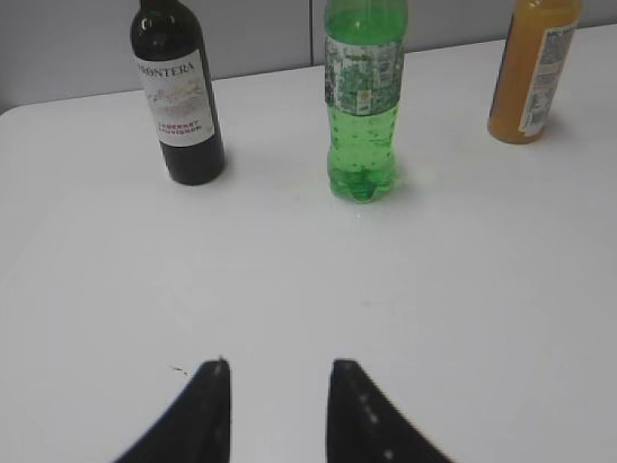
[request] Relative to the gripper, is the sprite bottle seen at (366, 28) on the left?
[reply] no
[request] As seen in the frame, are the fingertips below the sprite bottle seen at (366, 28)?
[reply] yes
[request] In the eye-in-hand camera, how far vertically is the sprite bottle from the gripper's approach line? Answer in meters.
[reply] up by 0.085 m
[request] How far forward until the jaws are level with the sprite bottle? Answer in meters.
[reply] approx. 0.336 m
